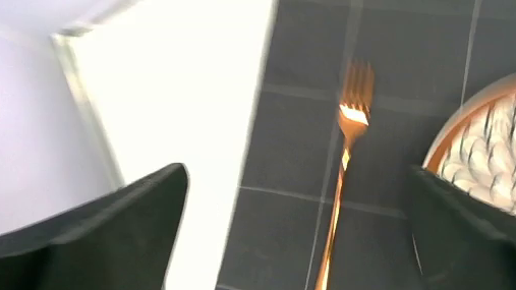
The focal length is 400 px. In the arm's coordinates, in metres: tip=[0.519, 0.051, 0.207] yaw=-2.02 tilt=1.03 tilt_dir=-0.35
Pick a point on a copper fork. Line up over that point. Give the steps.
Copper fork: pixel (356, 99)
Where the gripper would land: (339, 178)
Gap right in the picture ≈ 0.014 m
Gap up in the picture ≈ 0.066 m
Picture right, in the arm's axes = (cos(yaw), sin(yaw)) = (cos(-2.02), sin(-2.02)) = (-0.434, -0.901)
Picture up, in the arm's axes = (-sin(yaw), cos(yaw)) = (0.901, -0.434)
Move = gap right · picture right + gap up · picture up = 0.014 · (-0.434, -0.901) + 0.066 · (0.901, -0.434) = (0.053, -0.041) m
Goal = tip + move = (0.519, 0.051) + (0.053, -0.041) = (0.572, 0.010) m
Length of the move = √(0.053² + (-0.041)²) = 0.067 m
Lined up to begin with (within 0.02 m)? 0.067 ≥ 0.02, so no
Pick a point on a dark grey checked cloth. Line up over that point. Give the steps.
Dark grey checked cloth: pixel (440, 36)
Where the gripper would land: (339, 178)
Gap right in the picture ≈ 0.082 m
Gap up in the picture ≈ 0.115 m
Picture right, in the arm's axes = (cos(yaw), sin(yaw)) = (cos(-2.02), sin(-2.02)) = (-0.434, -0.901)
Picture up, in the arm's axes = (-sin(yaw), cos(yaw)) = (0.901, -0.434)
Move = gap right · picture right + gap up · picture up = 0.082 · (-0.434, -0.901) + 0.115 · (0.901, -0.434) = (0.068, -0.124) m
Goal = tip + move = (0.519, 0.051) + (0.068, -0.124) = (0.587, -0.073) m
Length of the move = √(0.068² + (-0.124)²) = 0.141 m
Lined up to begin with (within 0.02 m)? 0.141 ≥ 0.02, so no
